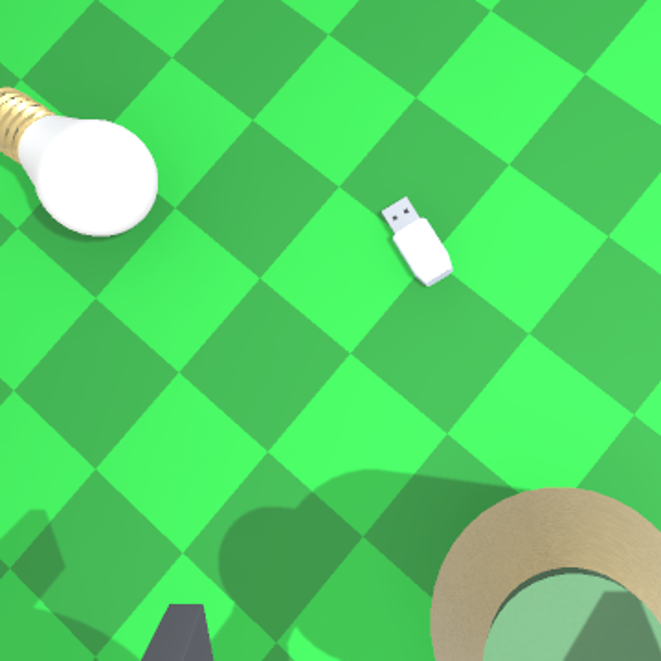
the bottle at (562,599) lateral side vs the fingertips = Right.
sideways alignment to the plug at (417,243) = Left: 1.5 cm.
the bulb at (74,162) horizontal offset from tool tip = Left: 14.4 cm.
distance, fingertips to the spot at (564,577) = 2.5 cm.
